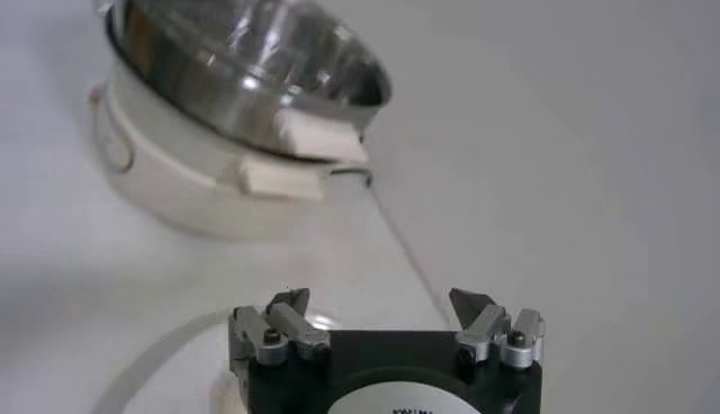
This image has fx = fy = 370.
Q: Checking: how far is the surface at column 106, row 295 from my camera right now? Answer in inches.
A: Close to 12.3 inches.
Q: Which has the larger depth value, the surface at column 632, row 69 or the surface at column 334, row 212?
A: The more distant is the surface at column 334, row 212.
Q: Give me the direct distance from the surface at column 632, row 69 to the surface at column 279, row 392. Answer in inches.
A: That's roughly 18.4 inches.
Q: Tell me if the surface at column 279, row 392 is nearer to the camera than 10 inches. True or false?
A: true
